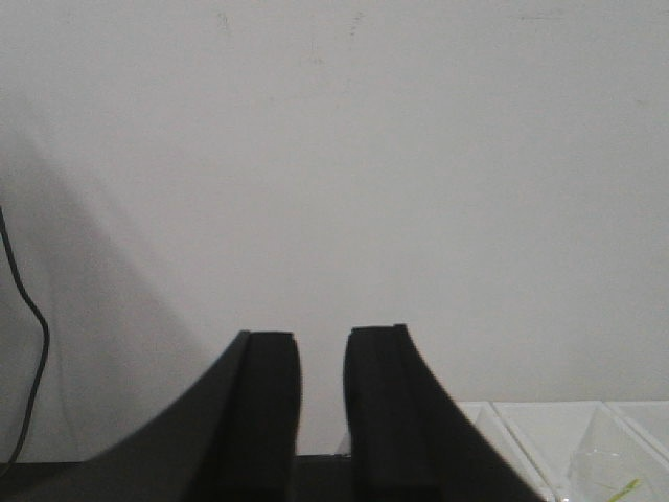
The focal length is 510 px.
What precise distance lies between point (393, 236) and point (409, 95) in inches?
7.63

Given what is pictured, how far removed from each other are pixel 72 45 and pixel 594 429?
0.853 metres

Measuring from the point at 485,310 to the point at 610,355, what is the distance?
21.0 centimetres

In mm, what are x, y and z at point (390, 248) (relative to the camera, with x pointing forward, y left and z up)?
(729, -96, -23)

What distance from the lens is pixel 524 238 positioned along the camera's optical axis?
73.8 centimetres

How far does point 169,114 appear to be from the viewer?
67.8cm

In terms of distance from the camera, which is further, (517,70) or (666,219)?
(666,219)

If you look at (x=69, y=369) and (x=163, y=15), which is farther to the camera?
(x=69, y=369)

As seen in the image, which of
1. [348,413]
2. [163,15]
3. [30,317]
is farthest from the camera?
[30,317]

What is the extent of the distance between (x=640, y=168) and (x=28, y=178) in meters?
0.834

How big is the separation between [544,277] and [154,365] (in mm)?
576

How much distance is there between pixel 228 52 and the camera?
0.668m

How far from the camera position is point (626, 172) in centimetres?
72.8

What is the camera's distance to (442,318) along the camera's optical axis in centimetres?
75.4

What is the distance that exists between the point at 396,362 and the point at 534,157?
692mm

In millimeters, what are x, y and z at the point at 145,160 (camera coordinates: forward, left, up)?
(687, 235, 95)

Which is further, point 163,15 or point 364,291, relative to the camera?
point 364,291

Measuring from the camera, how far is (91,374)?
0.738 metres

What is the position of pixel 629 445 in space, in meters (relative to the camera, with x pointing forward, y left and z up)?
(0.639, -0.378, -0.262)

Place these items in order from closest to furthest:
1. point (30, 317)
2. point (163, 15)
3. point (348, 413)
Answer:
point (348, 413), point (163, 15), point (30, 317)

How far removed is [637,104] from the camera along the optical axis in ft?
2.329

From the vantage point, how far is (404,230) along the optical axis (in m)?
0.725

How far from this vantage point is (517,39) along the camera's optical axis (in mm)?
682
